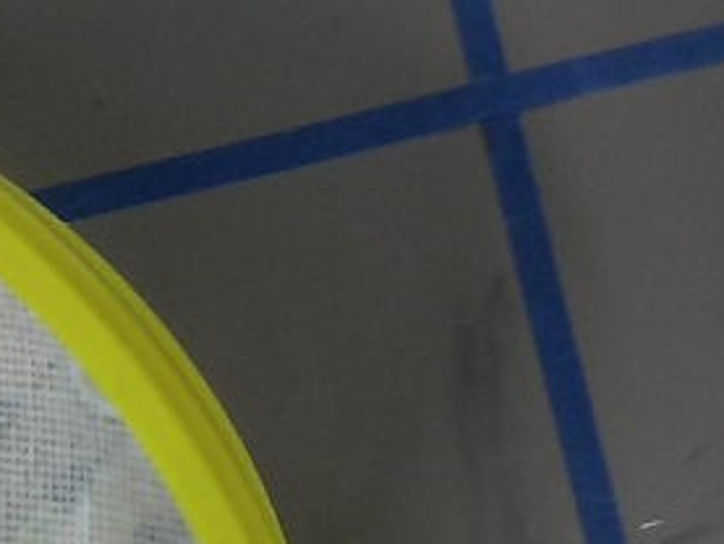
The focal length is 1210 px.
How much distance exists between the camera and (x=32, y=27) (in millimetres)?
306

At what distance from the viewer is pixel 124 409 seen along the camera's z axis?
4.87 inches

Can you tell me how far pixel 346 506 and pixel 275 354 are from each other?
0.042m

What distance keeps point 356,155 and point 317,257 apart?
0.028 metres

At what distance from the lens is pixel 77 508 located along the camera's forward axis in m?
0.154

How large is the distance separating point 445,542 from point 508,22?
131mm

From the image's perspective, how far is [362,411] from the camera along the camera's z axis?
0.300 m

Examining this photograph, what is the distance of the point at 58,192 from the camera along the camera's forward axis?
0.301 m

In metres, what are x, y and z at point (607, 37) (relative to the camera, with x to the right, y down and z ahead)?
(0.061, -0.058, 0.318)

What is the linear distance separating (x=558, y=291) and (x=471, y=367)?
0.029m

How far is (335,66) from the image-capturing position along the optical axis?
1.022 ft

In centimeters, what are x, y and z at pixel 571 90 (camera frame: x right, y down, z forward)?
(5.2, -4.5, 31.6)

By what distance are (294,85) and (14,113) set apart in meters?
0.071

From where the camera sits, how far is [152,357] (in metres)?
0.126

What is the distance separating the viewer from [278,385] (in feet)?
0.982

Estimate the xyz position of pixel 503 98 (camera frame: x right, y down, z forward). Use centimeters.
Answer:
(3.5, -4.3, 31.4)

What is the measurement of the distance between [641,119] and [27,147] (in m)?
0.154

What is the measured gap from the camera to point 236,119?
1.009 feet
